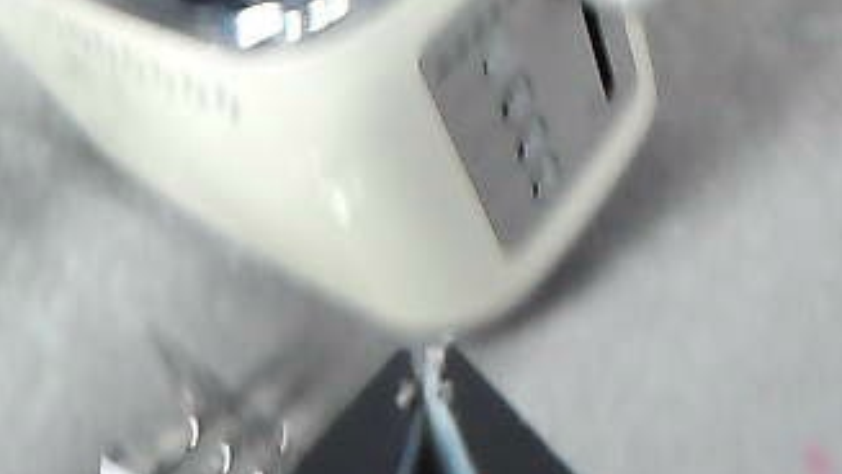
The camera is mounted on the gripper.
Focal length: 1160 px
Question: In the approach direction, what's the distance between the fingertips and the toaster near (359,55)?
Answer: 0.184 m

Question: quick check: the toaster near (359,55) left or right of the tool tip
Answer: left

